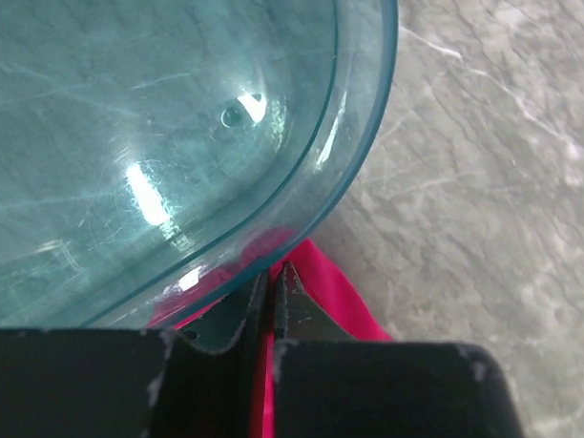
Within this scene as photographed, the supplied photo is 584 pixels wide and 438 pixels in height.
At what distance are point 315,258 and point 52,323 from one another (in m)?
0.140

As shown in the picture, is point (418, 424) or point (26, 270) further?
point (26, 270)

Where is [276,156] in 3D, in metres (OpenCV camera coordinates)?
(-0.008, -0.031, 0.182)

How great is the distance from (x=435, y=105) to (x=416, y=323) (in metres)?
0.108

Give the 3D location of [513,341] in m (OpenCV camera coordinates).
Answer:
(0.113, 0.062, 0.188)

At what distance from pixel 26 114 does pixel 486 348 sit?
0.850 feet

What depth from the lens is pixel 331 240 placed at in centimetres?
18.5

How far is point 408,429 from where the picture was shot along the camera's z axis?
0.094 ft

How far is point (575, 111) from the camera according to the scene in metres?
0.179

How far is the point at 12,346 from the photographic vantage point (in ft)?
0.107

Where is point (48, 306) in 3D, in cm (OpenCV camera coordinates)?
(-12.6, 4.5, 19.0)

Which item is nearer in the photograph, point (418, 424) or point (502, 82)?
point (418, 424)

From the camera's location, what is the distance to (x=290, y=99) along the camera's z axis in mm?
180

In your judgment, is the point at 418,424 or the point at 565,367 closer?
the point at 418,424

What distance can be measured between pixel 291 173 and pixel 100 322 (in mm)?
124

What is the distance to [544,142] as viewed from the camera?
0.180 meters

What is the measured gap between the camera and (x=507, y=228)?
0.602ft

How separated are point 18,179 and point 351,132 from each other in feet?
0.550

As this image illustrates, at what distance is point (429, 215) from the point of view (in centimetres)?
18.4

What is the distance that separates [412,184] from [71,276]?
178mm

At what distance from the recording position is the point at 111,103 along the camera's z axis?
182 mm
